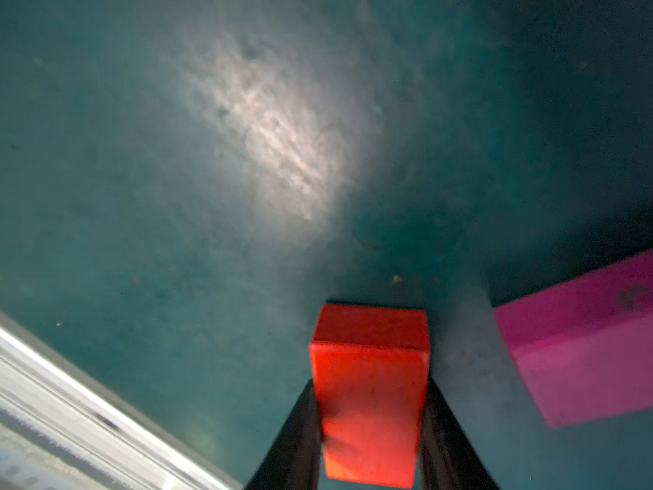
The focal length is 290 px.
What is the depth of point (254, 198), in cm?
7.3
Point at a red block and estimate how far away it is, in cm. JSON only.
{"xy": [371, 344], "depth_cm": 7.3}
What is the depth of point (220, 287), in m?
0.088
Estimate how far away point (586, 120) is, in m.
0.055
